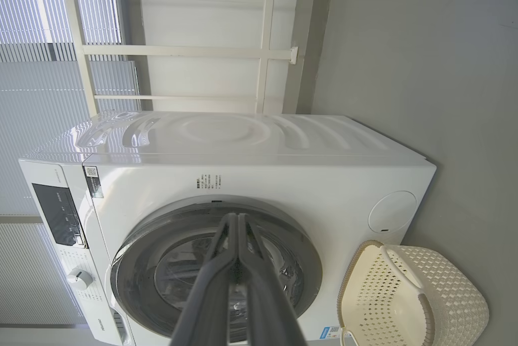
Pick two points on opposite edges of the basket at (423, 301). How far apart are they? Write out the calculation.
Physical size ≈ 29.6 cm
Endpoints: (338, 301), (485, 301)
Size in the image = 485 − 338 = 147 px
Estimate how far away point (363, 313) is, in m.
0.59
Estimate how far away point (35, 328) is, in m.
1.95
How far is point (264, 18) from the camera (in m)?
1.05
